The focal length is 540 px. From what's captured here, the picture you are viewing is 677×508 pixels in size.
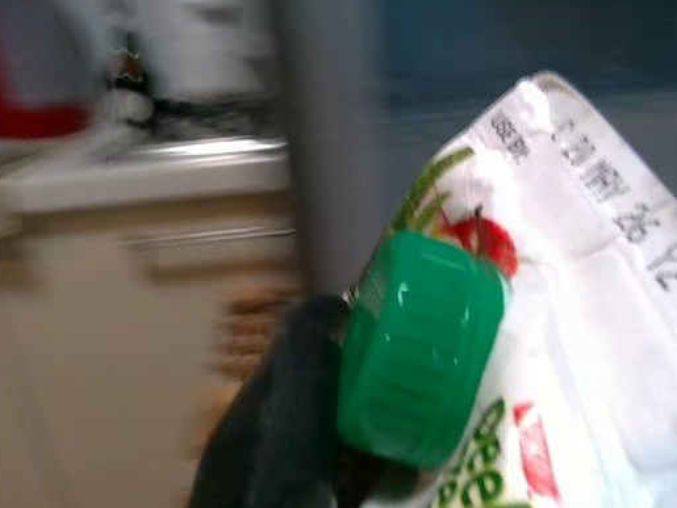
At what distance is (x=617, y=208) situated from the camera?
7.4 centimetres

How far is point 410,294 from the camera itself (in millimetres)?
61

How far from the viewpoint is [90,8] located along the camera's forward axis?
3.258 feet

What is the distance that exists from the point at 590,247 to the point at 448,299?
25mm

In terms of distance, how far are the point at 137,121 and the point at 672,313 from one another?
40.96 inches

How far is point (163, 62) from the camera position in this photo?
1017 mm

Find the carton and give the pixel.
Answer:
[548,380]

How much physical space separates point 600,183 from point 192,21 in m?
0.865

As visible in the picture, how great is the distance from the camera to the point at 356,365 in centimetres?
6.2

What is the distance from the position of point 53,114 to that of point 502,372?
999 mm

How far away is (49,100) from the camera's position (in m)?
0.886

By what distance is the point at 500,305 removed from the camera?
6.3 cm

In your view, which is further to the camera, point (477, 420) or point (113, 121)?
point (113, 121)

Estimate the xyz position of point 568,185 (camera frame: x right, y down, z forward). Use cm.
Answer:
(3.3, -1.0, 7.7)

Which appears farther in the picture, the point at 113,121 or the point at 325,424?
the point at 113,121

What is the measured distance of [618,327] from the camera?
0.218 ft

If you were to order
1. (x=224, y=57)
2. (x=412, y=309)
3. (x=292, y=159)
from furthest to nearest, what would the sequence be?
(x=224, y=57), (x=292, y=159), (x=412, y=309)

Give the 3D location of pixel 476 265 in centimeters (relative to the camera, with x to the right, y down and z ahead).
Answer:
(1.7, 0.1, 6.5)
